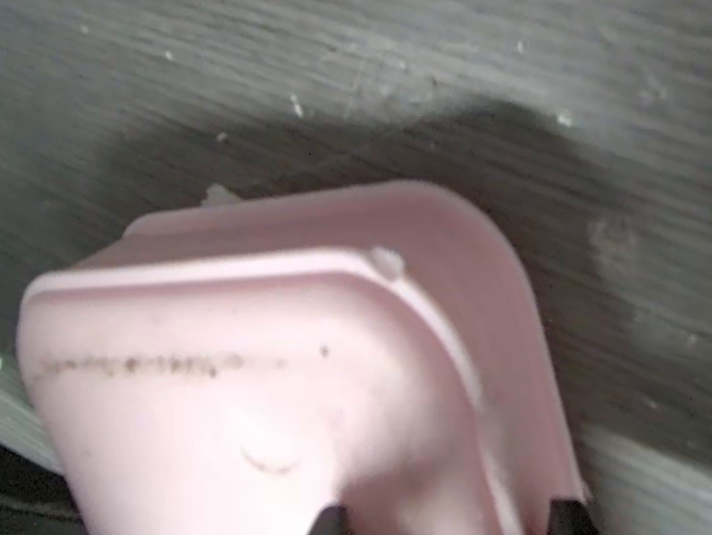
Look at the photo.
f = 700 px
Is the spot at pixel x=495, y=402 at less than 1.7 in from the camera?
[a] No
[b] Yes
a
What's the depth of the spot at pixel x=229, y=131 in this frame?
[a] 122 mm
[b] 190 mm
a
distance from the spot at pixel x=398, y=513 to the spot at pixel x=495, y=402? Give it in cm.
1.9 cm
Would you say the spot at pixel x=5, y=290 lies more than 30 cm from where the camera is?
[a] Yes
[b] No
b
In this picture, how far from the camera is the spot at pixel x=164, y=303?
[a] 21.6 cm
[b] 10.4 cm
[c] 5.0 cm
b
